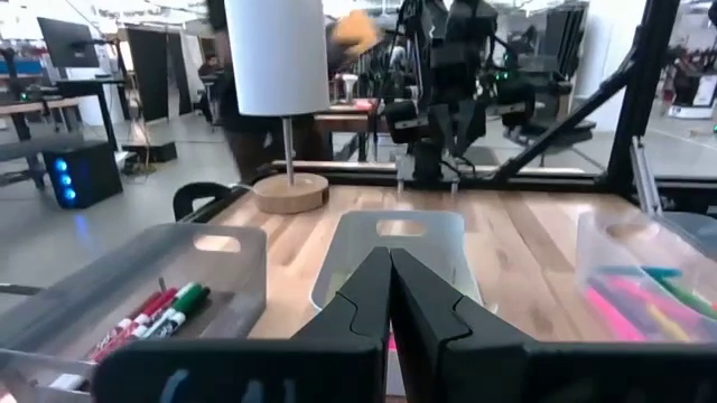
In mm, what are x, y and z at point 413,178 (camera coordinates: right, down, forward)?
(107, -55, 739)

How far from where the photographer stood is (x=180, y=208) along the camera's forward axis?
651mm

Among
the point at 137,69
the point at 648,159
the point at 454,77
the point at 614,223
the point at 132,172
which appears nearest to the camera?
the point at 454,77

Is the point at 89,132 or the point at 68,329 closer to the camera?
the point at 68,329

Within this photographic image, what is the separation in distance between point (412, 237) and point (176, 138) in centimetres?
436.1

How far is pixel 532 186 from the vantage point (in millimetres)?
710

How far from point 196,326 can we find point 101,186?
11.400 ft

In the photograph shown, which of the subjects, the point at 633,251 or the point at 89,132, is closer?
the point at 633,251

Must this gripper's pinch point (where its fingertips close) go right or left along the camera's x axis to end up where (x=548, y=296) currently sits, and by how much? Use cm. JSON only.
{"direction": "right", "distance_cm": 19.3}

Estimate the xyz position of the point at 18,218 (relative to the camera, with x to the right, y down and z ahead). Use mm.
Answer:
(-2655, 102, 2783)

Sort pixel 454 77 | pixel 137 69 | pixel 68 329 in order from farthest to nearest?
pixel 137 69 → pixel 454 77 → pixel 68 329

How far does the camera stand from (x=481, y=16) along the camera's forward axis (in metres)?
0.443

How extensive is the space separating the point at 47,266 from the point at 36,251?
295 mm

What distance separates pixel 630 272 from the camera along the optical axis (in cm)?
37.9

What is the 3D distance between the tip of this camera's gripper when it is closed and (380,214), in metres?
0.313

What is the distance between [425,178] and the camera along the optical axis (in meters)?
0.736

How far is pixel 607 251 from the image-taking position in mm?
384

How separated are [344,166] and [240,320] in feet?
1.740

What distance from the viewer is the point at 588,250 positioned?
38.3 centimetres

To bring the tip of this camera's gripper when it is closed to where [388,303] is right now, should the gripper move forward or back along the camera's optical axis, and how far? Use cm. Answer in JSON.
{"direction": "back", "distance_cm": 3.8}

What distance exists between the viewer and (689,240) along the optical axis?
46.8cm

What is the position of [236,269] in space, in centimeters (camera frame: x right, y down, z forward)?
(-13.6, 7.0, 39.7)

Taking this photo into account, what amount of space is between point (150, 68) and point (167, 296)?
353.9 centimetres

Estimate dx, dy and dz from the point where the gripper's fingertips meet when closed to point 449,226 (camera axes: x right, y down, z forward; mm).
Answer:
(89, 5, 298)

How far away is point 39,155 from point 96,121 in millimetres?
635

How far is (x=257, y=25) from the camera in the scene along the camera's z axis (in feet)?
1.735
